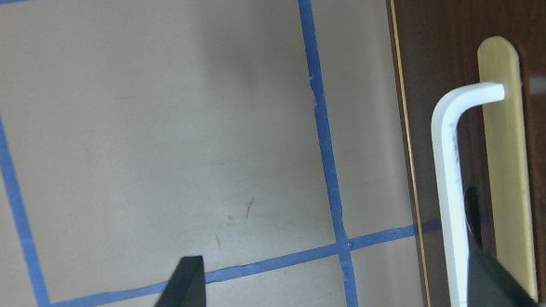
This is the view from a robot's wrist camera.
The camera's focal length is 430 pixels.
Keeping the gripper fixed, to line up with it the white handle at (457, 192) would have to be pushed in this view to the left.
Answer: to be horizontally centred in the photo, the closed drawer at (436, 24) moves left.
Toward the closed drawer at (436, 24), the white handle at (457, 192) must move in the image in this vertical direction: up.
